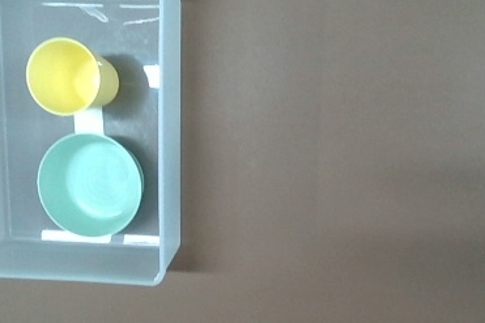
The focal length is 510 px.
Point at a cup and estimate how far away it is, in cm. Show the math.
Position in the image: (72, 79)
Endpoints: (31, 55), (104, 104)
Apparent size = sqrt((104 - 31)**2 + (104 - 55)**2) = 88 px
Real size ~ 8.6 cm
Distance = focal length * real size / apparent size = 510 * 8.6 / 88 = 49.8 cm
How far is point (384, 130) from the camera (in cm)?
57.9
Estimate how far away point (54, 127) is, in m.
0.60
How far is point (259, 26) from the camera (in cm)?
57.1
